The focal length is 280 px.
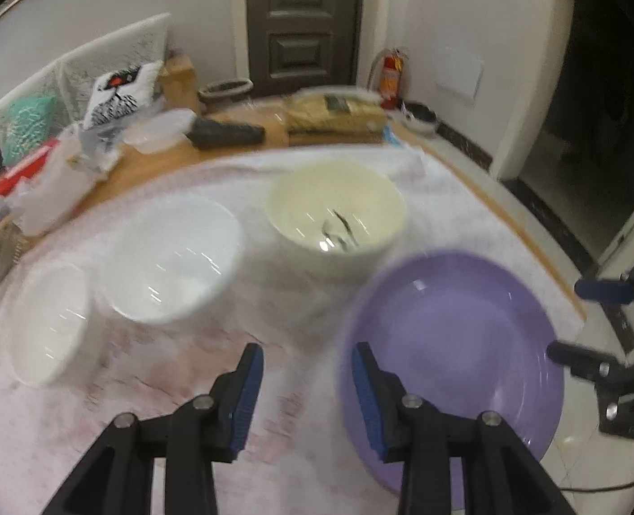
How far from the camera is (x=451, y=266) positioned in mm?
218

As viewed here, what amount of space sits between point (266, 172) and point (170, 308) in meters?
0.22

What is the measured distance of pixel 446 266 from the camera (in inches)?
8.58

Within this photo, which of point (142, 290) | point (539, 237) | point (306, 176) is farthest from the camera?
point (539, 237)

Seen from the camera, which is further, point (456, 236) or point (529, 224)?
point (529, 224)

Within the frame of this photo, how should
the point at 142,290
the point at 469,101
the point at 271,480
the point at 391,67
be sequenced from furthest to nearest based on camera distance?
the point at 391,67 > the point at 469,101 > the point at 142,290 > the point at 271,480

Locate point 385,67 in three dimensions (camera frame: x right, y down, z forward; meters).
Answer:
(0.491, -1.367, 1.578)

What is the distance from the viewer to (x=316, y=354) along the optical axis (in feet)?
0.67

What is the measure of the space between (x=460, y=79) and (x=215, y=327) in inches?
71.90

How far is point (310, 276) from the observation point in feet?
0.83

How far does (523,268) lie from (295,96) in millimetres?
412

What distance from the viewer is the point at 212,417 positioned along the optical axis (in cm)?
6.7

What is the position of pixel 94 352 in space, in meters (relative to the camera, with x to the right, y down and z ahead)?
(-0.182, 0.074, 0.159)

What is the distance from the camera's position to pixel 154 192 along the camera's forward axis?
0.33 metres

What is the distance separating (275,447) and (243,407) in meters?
0.11

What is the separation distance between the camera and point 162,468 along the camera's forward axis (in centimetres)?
13.3

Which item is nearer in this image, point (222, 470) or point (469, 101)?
point (222, 470)

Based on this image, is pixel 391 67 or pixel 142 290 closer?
pixel 142 290

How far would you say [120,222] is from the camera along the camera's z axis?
11.57 inches

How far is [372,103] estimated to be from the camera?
0.39m

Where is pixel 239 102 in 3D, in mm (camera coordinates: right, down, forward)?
(-381, -793, 1198)

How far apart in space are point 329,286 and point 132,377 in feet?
0.64

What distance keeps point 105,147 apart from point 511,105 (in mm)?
1859
